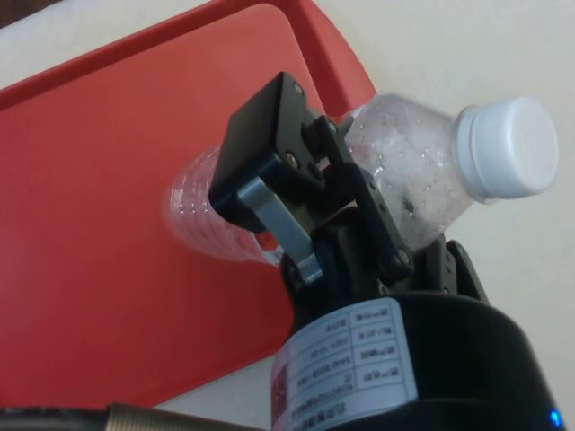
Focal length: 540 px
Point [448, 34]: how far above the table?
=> 0 centimetres.
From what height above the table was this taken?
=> 43 centimetres.
